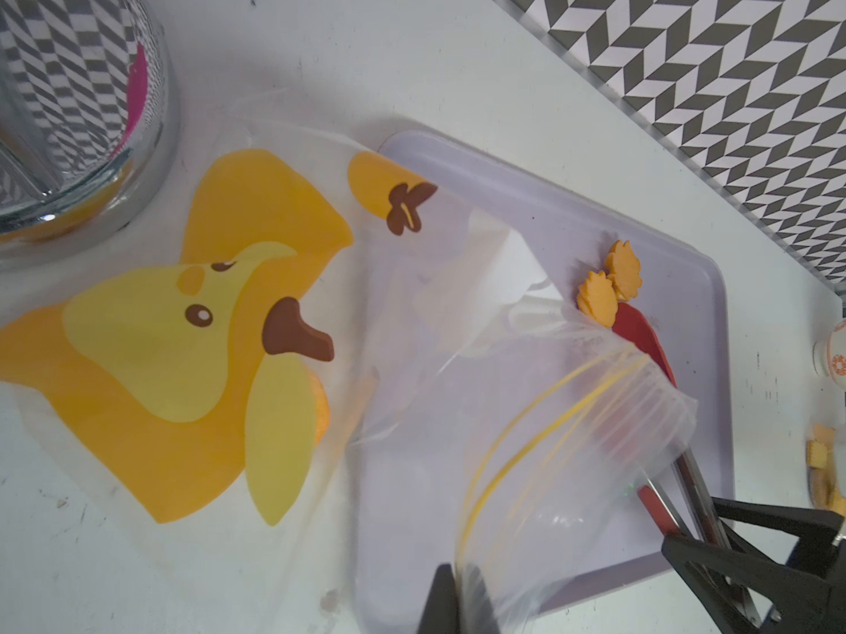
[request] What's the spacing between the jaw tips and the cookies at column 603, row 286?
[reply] Around 0.275 m to the cookies at column 603, row 286.
